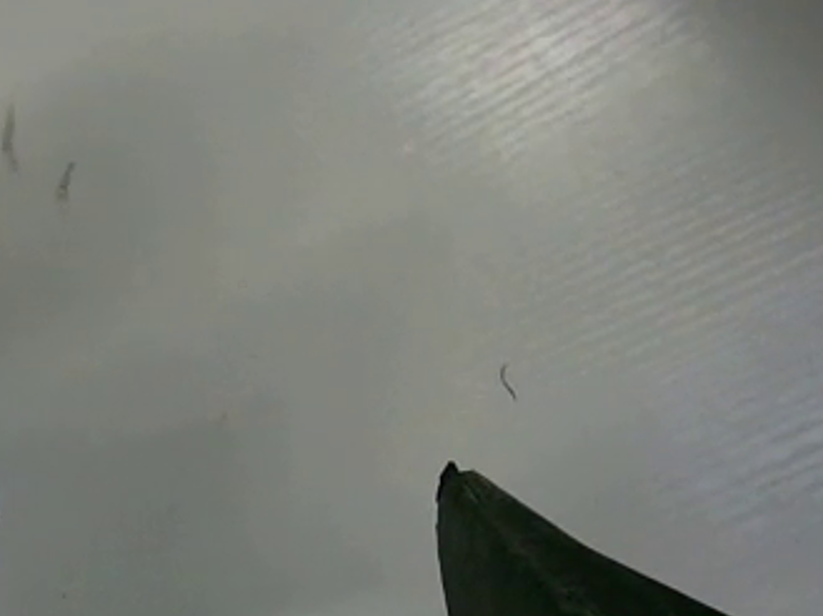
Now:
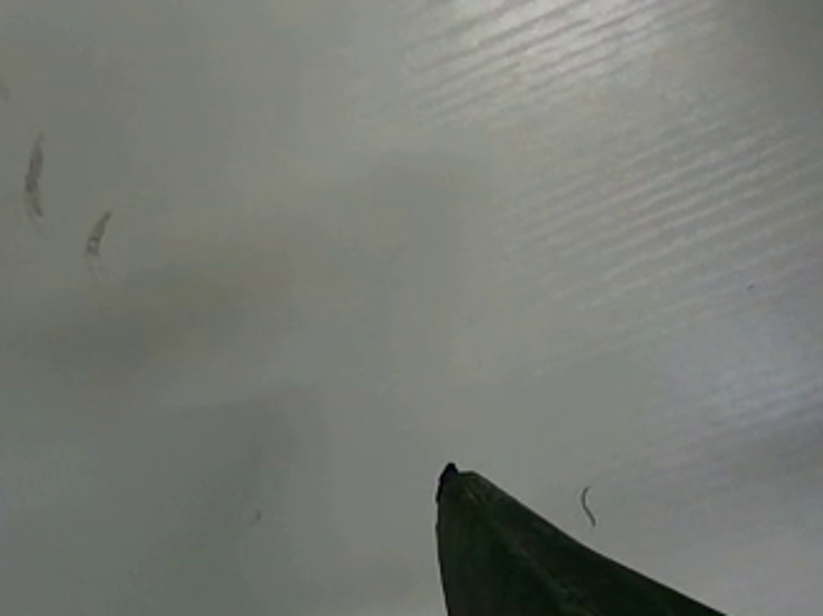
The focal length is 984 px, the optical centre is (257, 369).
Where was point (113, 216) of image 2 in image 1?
[77, 165]
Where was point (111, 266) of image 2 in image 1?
[78, 208]
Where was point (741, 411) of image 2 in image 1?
[626, 283]
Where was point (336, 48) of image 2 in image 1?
[245, 6]
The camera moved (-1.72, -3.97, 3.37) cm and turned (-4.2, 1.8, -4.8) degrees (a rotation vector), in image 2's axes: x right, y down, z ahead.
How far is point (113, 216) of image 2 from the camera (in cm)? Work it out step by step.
In image 1: (77, 165)
Lens distortion: small
Corrected for the turn = (77, 165) rotated by (4.2, -1.8, 4.8) degrees = (62, 71)
Shift in y = 71 - 216 = -145 px
Pixels from centre = 71 - 369 = -298 px
Depth = (focal length * move down - pixels from centre * move ahead) / shift = (984 * (-3.97) - (-298) * 3.37) / (-145) = (-3906.48 - (-1004.26)) / (-145) = -2902.22 / (-145) = 20.0 cm
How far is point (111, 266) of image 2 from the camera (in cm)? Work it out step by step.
In image 1: (78, 208)
Lens distortion: small
Corrected for the turn = (78, 208) rotated by (4.2, -1.8, 4.8) degrees = (60, 116)
Shift in y = 116 - 266 = -150 px
Pixels from centre = 116 - 369 = -253 px
Depth = (focal length * move down - pixels from centre * move ahead) / shift = (984 * (-3.97) - (-253) * 3.37) / (-150) = (-3906.48 - (-852.61)) / (-150) = -3053.87 / (-150) = 20.4 cm
